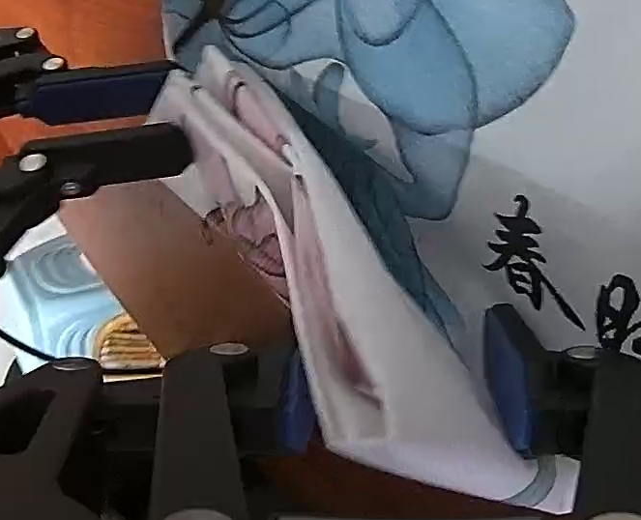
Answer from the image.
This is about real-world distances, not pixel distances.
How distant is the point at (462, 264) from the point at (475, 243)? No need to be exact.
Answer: 7 mm.
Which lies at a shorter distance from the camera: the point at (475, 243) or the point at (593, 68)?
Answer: The point at (593, 68).
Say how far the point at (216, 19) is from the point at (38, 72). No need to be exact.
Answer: 60 mm.
